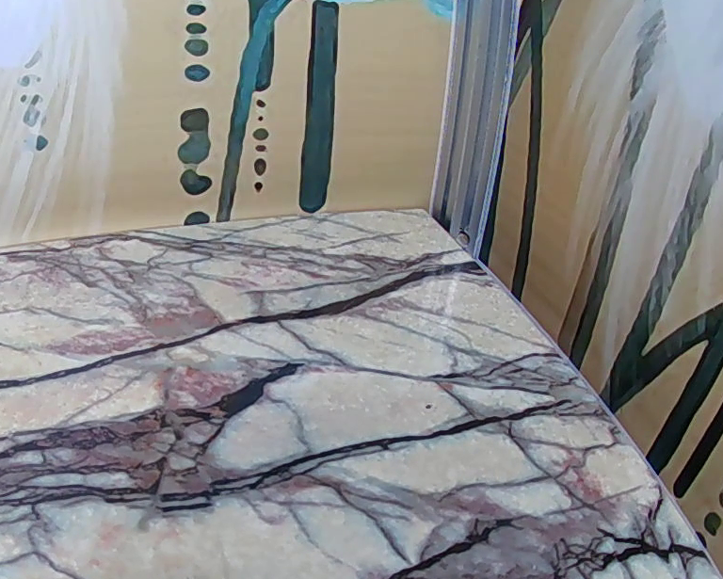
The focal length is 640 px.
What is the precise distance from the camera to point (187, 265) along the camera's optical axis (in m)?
0.37

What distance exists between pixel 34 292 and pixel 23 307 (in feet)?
0.05

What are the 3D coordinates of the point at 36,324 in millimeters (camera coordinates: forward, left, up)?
(303, 171, -16)

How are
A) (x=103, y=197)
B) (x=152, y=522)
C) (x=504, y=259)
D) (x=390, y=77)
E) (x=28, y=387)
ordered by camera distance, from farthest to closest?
(x=504, y=259)
(x=390, y=77)
(x=103, y=197)
(x=28, y=387)
(x=152, y=522)

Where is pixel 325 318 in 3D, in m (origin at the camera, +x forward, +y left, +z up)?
(0.341, 0.020, -0.016)

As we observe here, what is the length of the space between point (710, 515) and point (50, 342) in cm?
37.5

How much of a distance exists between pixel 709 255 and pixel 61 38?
1.319 ft

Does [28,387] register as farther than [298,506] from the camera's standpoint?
Yes

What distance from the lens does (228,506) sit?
22.6cm

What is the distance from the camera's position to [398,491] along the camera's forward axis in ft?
0.81

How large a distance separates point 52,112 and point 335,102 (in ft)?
0.65

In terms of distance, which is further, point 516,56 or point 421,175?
point 421,175

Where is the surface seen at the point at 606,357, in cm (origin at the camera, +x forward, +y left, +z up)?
(38.8, -16.3, -3.8)

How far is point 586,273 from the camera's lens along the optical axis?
15.90 inches

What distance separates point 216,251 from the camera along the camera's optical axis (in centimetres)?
38.9

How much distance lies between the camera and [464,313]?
36.5 centimetres

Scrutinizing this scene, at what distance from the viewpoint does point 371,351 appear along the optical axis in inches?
12.70

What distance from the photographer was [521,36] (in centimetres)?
42.9

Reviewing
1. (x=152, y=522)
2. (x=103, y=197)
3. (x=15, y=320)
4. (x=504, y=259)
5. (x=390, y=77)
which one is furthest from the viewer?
(x=504, y=259)

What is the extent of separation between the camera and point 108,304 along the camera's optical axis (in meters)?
0.33

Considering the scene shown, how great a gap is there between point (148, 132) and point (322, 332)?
0.627 feet

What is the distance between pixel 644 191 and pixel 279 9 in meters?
0.26

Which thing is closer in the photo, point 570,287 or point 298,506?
point 298,506
